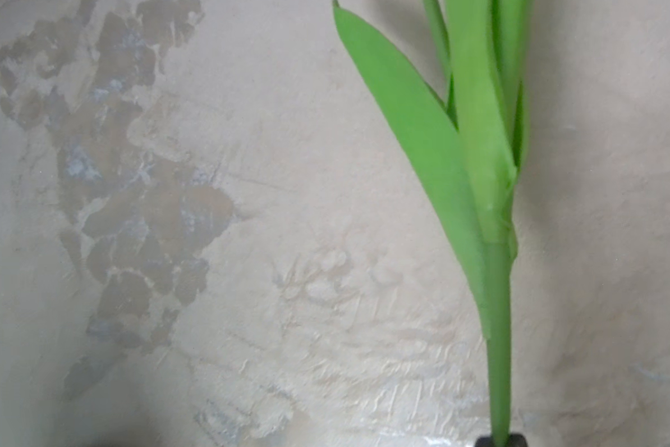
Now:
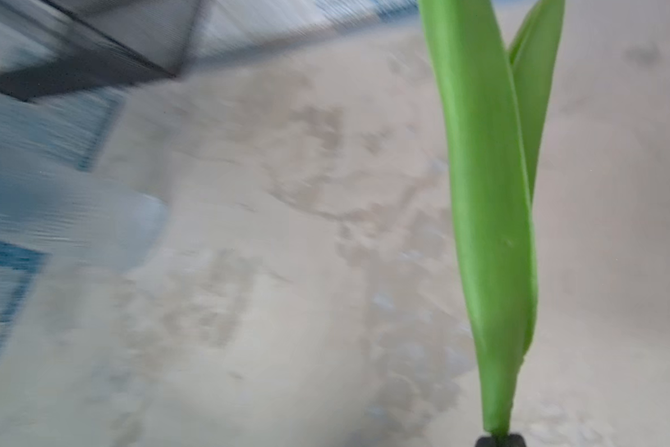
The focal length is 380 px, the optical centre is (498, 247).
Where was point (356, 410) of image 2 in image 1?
[74, 334]
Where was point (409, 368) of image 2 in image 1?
[135, 254]
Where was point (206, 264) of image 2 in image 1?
out of view
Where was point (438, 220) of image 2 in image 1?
[141, 23]
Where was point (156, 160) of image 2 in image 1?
out of view
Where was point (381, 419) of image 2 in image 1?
[111, 336]
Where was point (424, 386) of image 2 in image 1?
[159, 273]
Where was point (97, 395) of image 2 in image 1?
out of view
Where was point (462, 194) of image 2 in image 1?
moved
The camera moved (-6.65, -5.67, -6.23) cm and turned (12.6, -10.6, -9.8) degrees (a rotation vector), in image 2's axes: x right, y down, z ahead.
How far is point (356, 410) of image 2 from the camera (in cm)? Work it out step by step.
Match in image 1: (74, 334)
Lens distortion: small, but non-square pixels can throw off triangulation
Estimated depth ≈ 25.5 cm
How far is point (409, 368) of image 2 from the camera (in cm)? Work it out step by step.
Match in image 1: (135, 254)
Lens distortion: small, but non-square pixels can throw off triangulation
Estimated depth ≈ 25.0 cm
